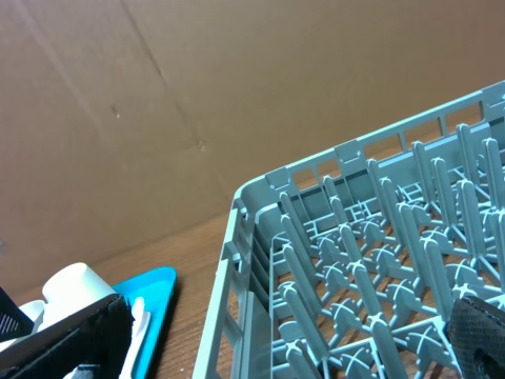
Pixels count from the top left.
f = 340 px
Where is the white cup @ (75,288) left-right relative to the gripper fingers, and how far? No need to be exact. Answer in a sentence. The TCP must translate sideways to align with the white cup @ (75,288), by 11 in to the left.
Tell me the along-axis distance from the gripper's tips to the white cup @ (75,288). No need to be exact. Answer in a sentence. Along where the gripper points, the separation between its tips and the white cup @ (75,288) is 11 in.
